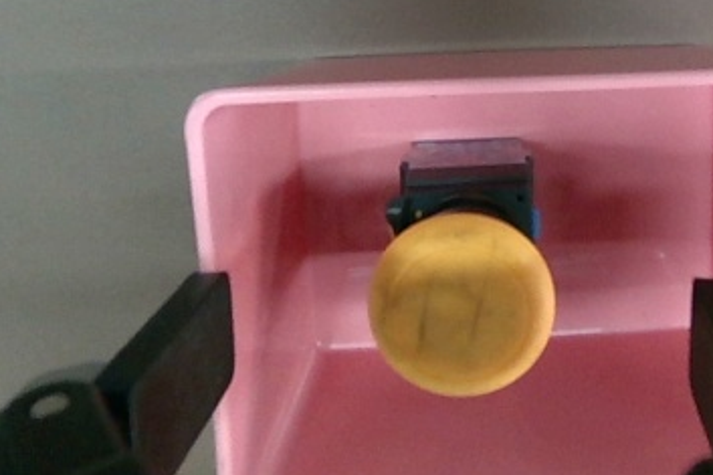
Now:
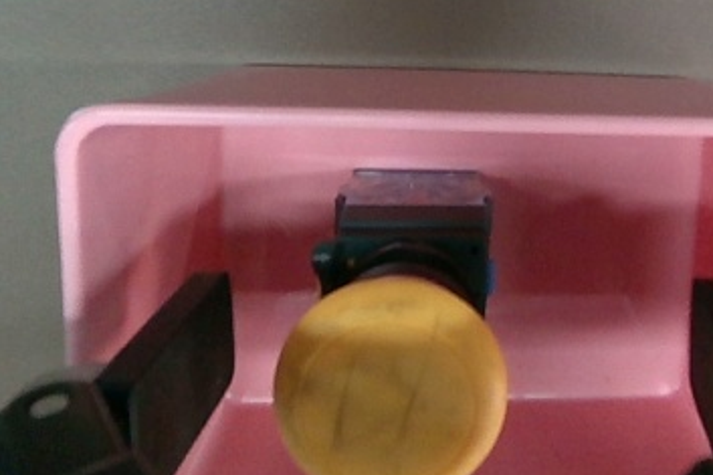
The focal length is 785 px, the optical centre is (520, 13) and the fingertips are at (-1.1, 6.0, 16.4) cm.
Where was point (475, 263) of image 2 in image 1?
[521, 207]
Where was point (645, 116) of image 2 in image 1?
[652, 71]
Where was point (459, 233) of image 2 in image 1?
[506, 185]
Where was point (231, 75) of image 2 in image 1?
[305, 66]
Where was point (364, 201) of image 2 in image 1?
[424, 165]
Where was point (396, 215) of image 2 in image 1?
[452, 173]
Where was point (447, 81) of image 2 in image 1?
[488, 59]
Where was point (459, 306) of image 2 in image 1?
[511, 232]
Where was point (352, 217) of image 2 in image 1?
[415, 177]
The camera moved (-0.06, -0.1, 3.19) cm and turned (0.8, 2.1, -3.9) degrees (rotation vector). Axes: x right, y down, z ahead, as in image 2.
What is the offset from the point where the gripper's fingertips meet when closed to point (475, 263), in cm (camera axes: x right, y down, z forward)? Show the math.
Same point in image 1: (521, 207)
Lens distortion: small
Corrected for the turn = (521, 207) rotated by (-0.8, -2.1, 3.9) degrees = (479, 217)
Shift in y = 217 - 263 = -46 px
Pixels from centre = 217 - 13 = 204 px
Depth = (focal length * move down - pixels from centre * move ahead) / shift = (785 * (-0.1) - 204 * 3.19) / (-46) = (-78.5 - 650.76) / (-46) = -729.26 / (-46) = 15.9 cm
Right of the camera = (x - centre x) * depth / focal length = (475 - 520) * 15.9 / 785 = -0.9 cm
Down from the camera = (y - centre y) * depth / focal length = (263 - 13) * 15.9 / 785 = 5.1 cm
From the fingertips = (right, down, depth) - fingertips = (-0.9, 5.1, 15.9) - (-1.1, 6.0, 16.4) = (0.2, -0.9, -0.5) cm
Between the fingers? yes
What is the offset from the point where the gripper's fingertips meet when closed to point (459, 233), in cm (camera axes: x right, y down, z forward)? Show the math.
Same point in image 1: (506, 185)
Lens distortion: small
Corrected for the turn = (506, 185) rotated by (-0.8, -2.1, 3.9) degrees = (465, 194)
Shift in y = 194 - 233 = -39 px
Pixels from centre = 194 - 13 = 181 px
Depth = (focal length * move down - pixels from centre * move ahead) / shift = (785 * (-0.1) - 181 * 3.19) / (-39) = (-78.5 - 577.39) / (-39) = -655.89 / (-39) = 16.8 cm
Right of the camera = (x - centre x) * depth / focal length = (459 - 520) * 16.8 / 785 = -1.3 cm
Down from the camera = (y - centre y) * depth / focal length = (233 - 13) * 16.8 / 785 = 4.7 cm
From the fingertips = (right, down, depth) - fingertips = (-1.3, 4.7, 16.8) - (-1.1, 6.0, 16.4) = (-0.2, -1.3, 0.4) cm
Between the fingers? maybe
